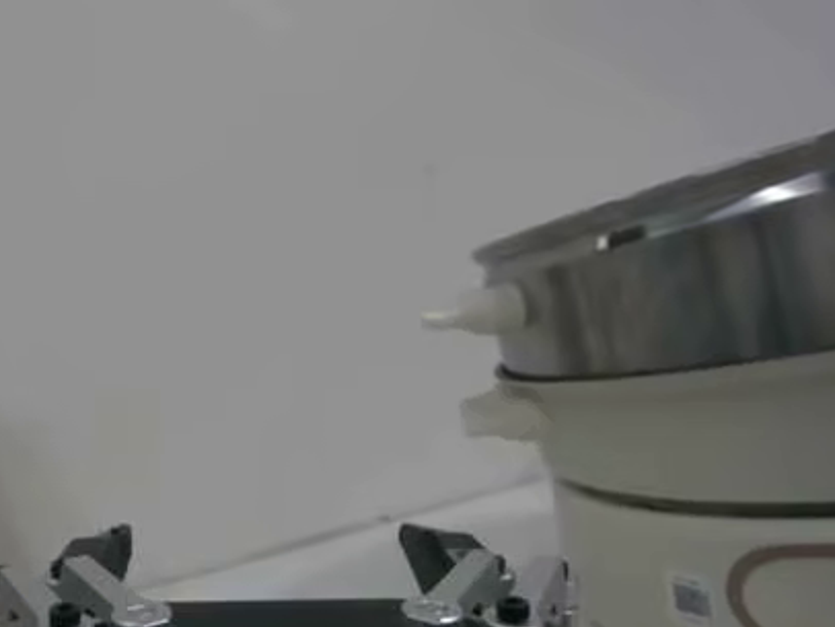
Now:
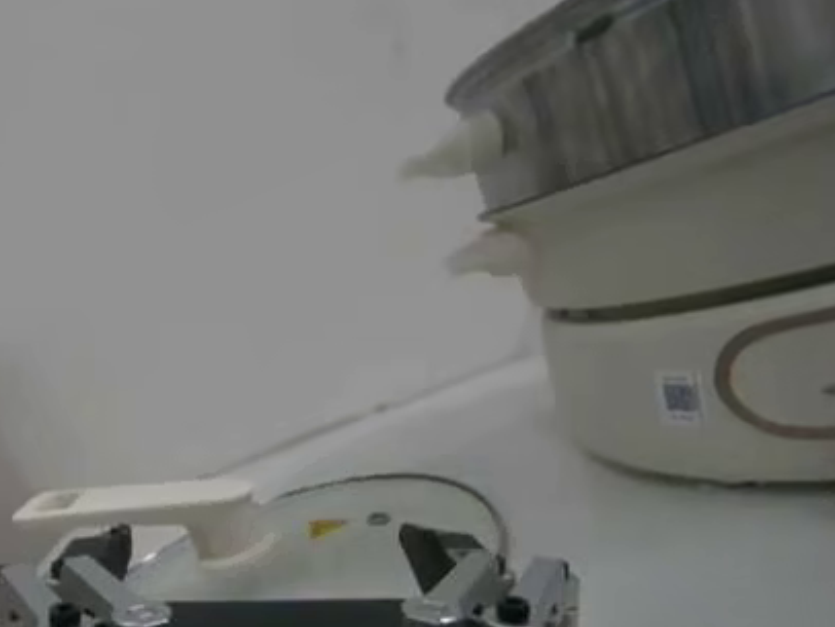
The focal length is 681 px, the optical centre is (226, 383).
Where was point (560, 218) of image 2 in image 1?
[579, 402]
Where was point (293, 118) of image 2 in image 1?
[320, 226]
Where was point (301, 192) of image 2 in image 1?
[322, 297]
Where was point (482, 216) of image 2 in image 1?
[499, 374]
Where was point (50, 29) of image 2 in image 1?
[92, 122]
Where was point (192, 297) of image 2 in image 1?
[206, 390]
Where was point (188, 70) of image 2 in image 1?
[221, 172]
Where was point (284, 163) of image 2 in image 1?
[308, 268]
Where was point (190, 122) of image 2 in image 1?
[219, 221]
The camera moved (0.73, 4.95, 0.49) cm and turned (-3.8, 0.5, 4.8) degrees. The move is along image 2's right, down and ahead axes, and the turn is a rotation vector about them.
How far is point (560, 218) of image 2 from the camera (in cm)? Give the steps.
In image 1: (579, 402)
Lens distortion: small
Corrected for the turn = (579, 402) rotated by (3.8, -0.5, -4.8) degrees = (571, 328)
Parallax in y = 328 − 218 = 110 px
Pixels from centre = 328 − 383 = -55 px
Depth = (focal length × move down − pixels from centre × move ahead) ÷ parallax = (681 × 4.95 − (-55) × 0.49) ÷ 110 = (3370.95 − (-26.95)) ÷ 110 = 3397.9 ÷ 110 = 30.9 cm
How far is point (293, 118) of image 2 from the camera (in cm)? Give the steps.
In image 1: (320, 226)
Lens distortion: small
Corrected for the turn = (320, 226) rotated by (3.8, -0.5, -4.8) degrees = (300, 171)
Parallax in y = 171 − 118 = 53 px
Pixels from centre = 171 − 383 = -212 px
Depth = (focal length × move down − pixels from centre × move ahead) ÷ parallax = (681 × 4.95 − (-212) × 0.49) ÷ 53 = (3370.95 − (-103.88)) ÷ 53 = 3474.83 ÷ 53 = 65.6 cm
